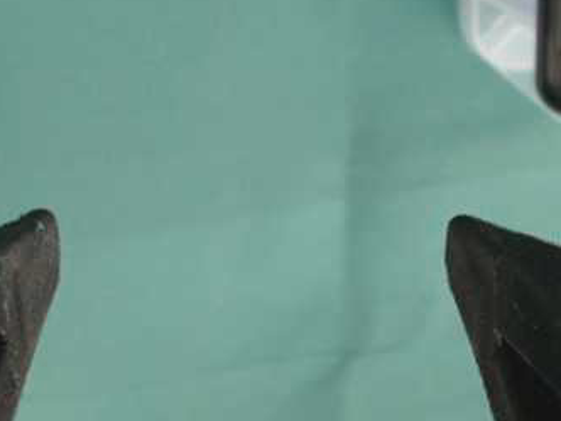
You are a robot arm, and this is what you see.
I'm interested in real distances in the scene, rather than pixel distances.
Operator: Distance, the spot at [115, 344] to the spot at [551, 296]? Use a full sentence.
Robot: The real-world distance between the spot at [115, 344] and the spot at [551, 296] is approximately 0.346m.
Operator: Is the spot at [56, 273] nearer the camera than the spot at [379, 95], or is it the reverse? Use a full sentence.
Robot: In this photo, of the spot at [56, 273] and the spot at [379, 95], the one closer to the camera is the spot at [56, 273].
Operator: which is nearer, the spot at [551, 296] or the spot at [501, 181]
Use a full sentence.
Robot: Checking the spot at [551, 296] against the spot at [501, 181], the one with less depth is the spot at [551, 296].
